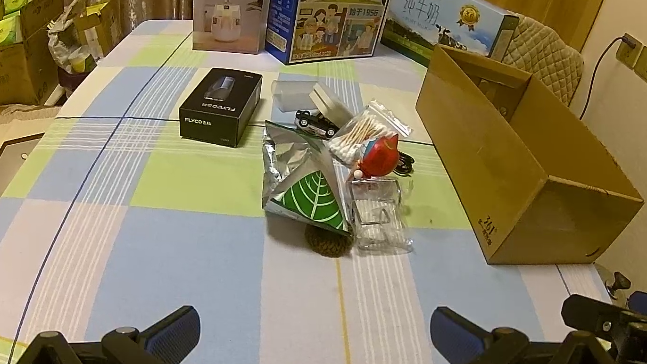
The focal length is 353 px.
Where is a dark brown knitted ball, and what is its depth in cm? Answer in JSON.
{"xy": [328, 242], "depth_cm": 34.1}
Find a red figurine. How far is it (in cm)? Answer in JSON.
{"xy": [379, 156], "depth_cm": 36.2}
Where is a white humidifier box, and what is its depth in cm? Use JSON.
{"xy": [229, 10], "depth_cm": 54.0}
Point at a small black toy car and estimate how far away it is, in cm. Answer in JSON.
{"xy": [317, 123], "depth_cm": 45.6}
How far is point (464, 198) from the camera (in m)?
0.41
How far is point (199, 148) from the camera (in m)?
0.41
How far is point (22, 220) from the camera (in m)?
0.29
